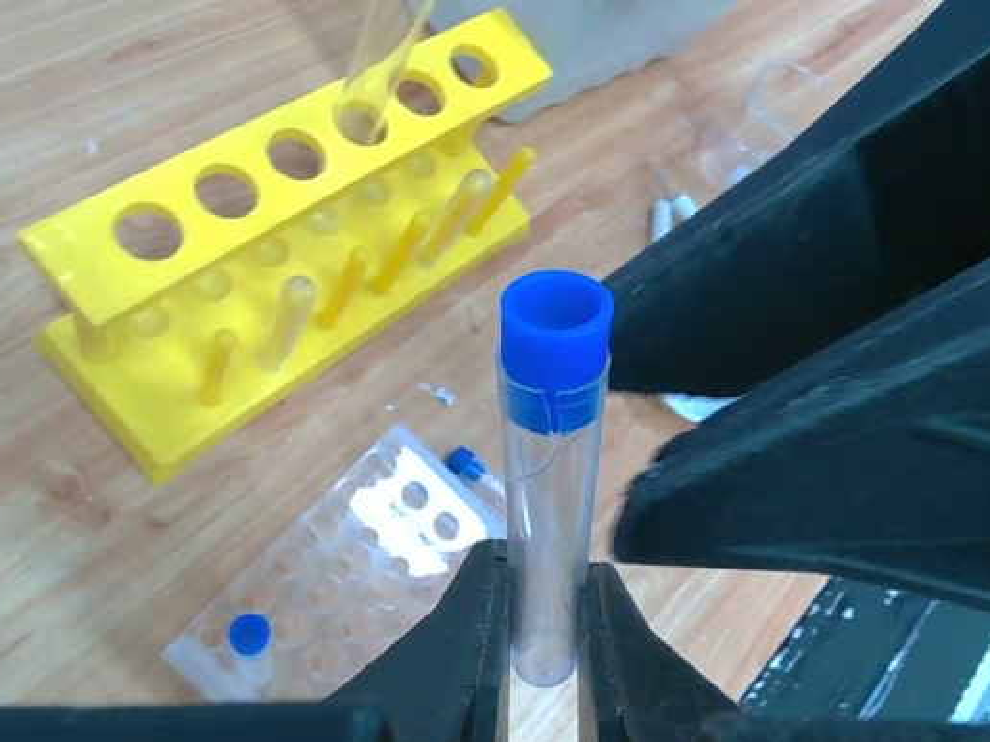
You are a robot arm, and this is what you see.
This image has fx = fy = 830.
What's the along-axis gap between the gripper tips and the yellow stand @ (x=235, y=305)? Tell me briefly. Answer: 20.4 cm along the approach axis.
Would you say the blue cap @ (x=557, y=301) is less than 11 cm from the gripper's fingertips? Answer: yep
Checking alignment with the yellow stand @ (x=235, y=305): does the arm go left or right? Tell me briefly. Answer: Left, as far as I can tell.
